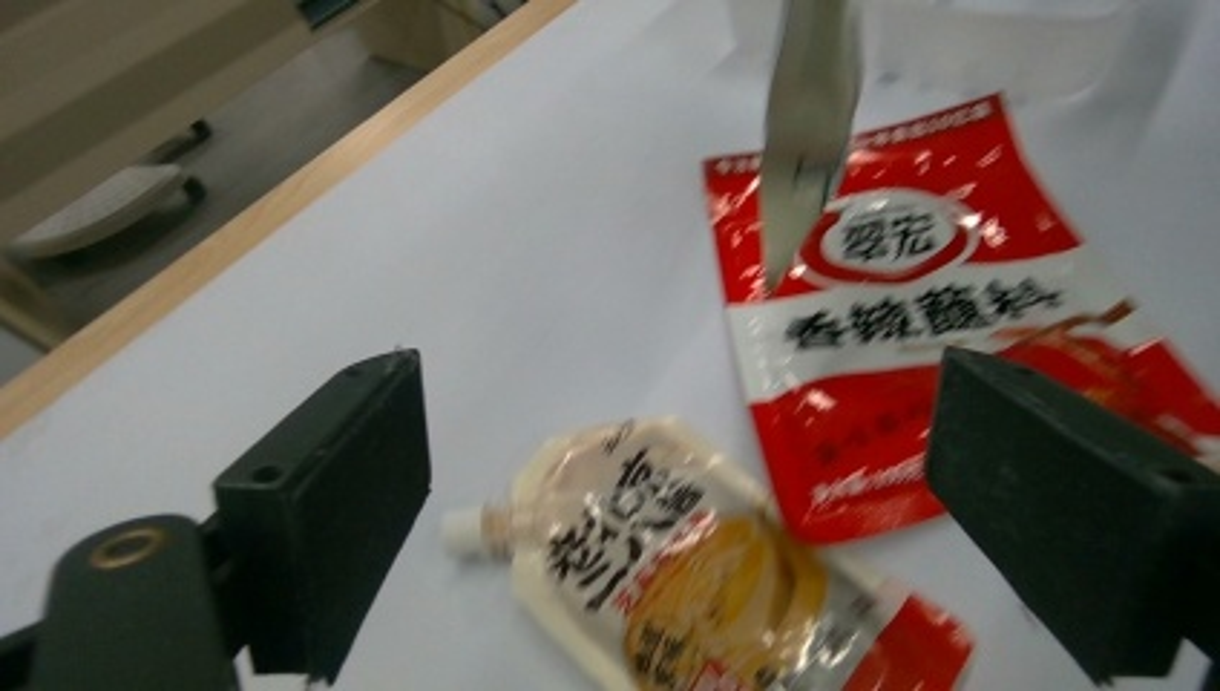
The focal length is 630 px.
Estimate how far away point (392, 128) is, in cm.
50.4
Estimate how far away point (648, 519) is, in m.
0.231
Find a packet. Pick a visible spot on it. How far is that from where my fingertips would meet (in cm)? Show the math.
Where the fingertips would meet: at (667, 381), depth: about 11.2 cm
Packet: at (942, 263), depth: about 27.8 cm
Ahead = object depth - fingertip depth = 27.8 - 11.2 = 16.6 cm
Right of the fingertips: about 13.9 cm
Down from the fingertips: about -4.3 cm
Total distance = sqrt(ahead^2 + right^2 + down^2) = sqrt(16.6^2 + 13.9^2 + (-4.3)^2) = 22.1 cm
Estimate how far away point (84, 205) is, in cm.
153.8
